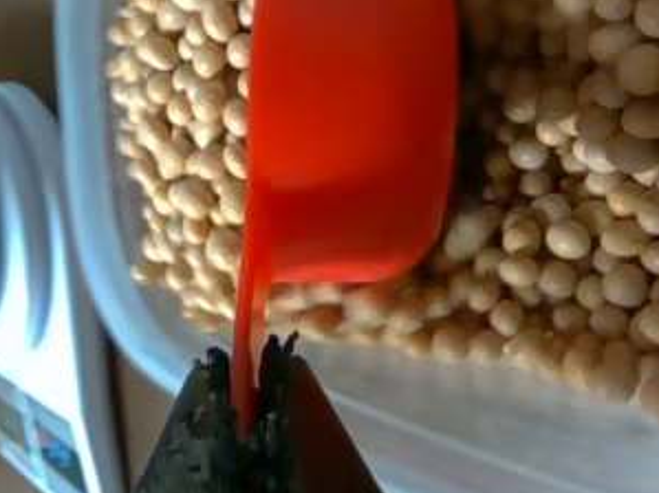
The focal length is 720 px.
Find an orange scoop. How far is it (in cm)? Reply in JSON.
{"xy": [351, 137], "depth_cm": 10.0}
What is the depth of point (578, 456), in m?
0.09
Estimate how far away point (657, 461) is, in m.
0.09
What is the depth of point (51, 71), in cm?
36.0
